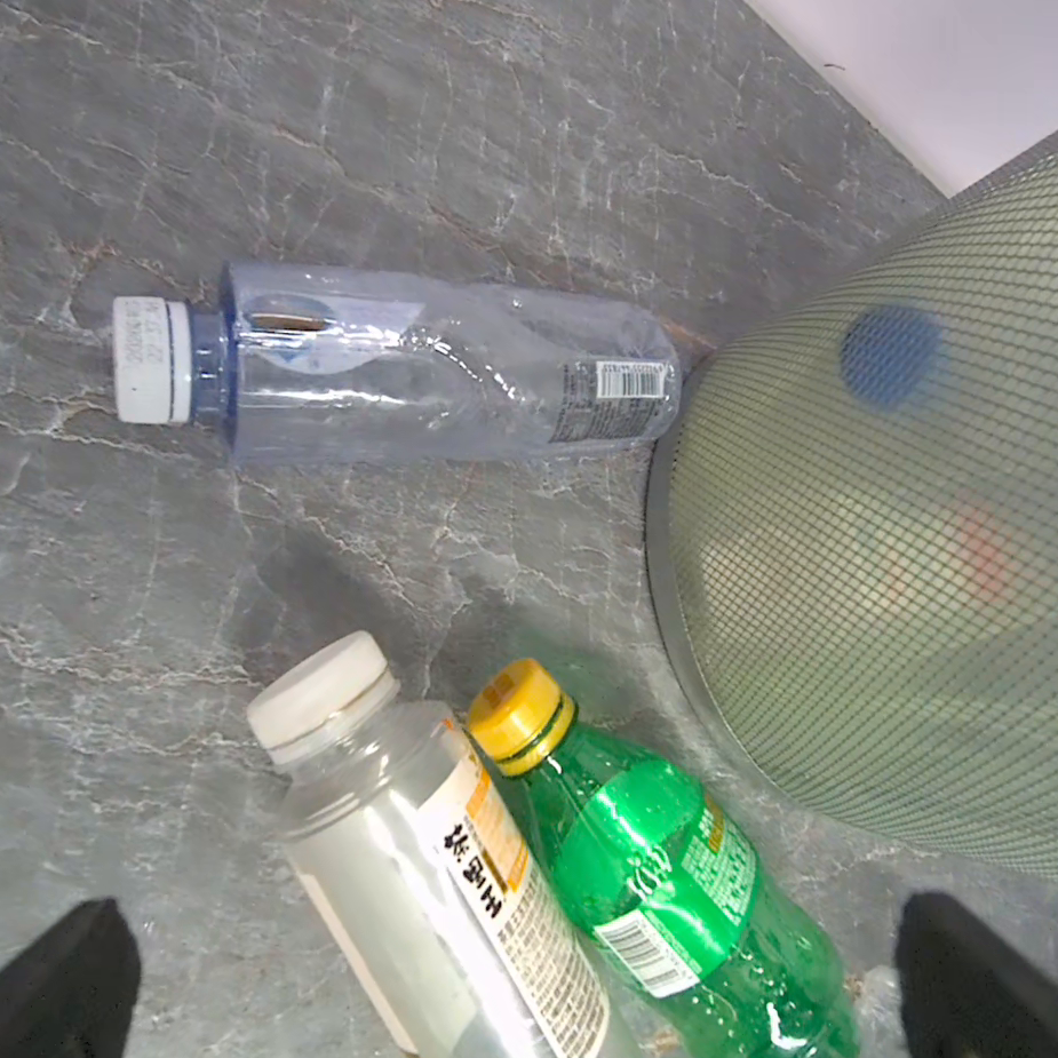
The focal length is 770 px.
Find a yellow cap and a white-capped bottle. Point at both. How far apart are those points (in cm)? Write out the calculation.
Yellow cap: at (519, 712), depth ≈ 23.4 cm
White-capped bottle: at (428, 888), depth ≈ 19.9 cm
Offset across the image ≈ 4.2 cm
Depth offset = 23.4 − 19.9 = 3.5 cm
Total distance = √(offset across the image² + depth offset²) = √(4.2² + 3.5²) = 5.5 cm
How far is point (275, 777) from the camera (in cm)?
24.0
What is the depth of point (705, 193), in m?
0.371
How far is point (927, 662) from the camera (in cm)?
22.2
